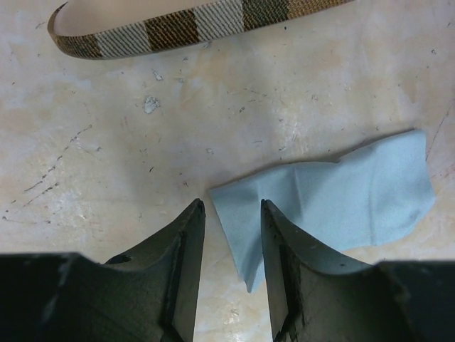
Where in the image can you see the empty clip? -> I don't see an empty clip.
